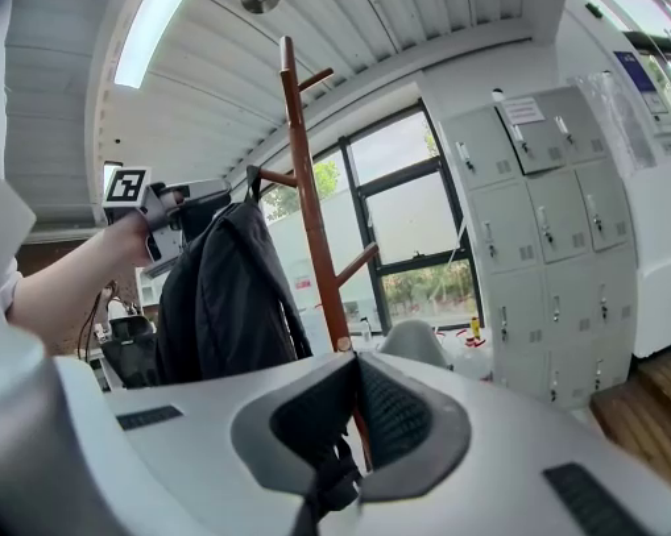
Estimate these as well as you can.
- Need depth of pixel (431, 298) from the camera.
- About 1.77 m
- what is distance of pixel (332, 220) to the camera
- About 2.27 m
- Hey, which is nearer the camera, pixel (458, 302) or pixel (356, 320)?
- Pixel (458, 302)
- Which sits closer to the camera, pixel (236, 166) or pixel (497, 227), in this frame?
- Pixel (497, 227)
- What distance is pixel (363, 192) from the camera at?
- About 1.98 m
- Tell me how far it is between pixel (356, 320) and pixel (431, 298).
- About 0.90 m
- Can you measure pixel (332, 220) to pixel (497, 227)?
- About 1.74 m
